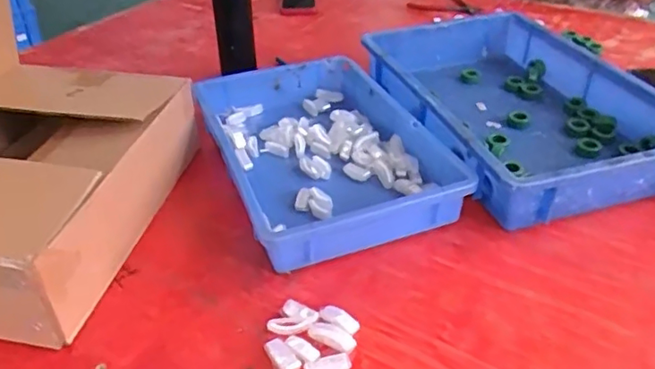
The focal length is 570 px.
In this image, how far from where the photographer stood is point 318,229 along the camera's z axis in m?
0.562

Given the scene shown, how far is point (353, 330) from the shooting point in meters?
0.531

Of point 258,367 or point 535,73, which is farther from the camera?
point 535,73

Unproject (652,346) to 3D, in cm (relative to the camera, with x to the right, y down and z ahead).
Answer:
(29.1, 14.4, 52.9)

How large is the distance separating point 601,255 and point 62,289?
541mm

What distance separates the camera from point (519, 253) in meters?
0.626

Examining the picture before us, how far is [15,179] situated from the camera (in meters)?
0.566

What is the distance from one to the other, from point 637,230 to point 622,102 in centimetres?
20.9

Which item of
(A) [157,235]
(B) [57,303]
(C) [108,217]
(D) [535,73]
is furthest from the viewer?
(D) [535,73]

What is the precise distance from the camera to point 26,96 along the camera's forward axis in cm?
66.9

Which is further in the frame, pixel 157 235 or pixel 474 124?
pixel 474 124

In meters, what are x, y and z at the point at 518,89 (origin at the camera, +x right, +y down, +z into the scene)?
(0.297, -0.149, 0.896)

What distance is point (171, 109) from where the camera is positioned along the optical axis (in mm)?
683

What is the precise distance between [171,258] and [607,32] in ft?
3.027

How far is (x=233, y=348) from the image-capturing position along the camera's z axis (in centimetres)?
52.7

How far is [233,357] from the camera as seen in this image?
520 mm

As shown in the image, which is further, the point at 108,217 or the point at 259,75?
the point at 259,75

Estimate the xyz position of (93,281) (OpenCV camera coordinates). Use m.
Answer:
(-0.226, 0.094, 0.553)

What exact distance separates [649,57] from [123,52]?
3.062ft

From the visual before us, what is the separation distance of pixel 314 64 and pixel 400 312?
0.443m

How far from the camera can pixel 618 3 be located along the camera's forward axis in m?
1.373

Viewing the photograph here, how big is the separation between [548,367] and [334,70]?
535 millimetres

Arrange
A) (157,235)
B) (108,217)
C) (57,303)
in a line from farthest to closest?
(157,235) → (108,217) → (57,303)
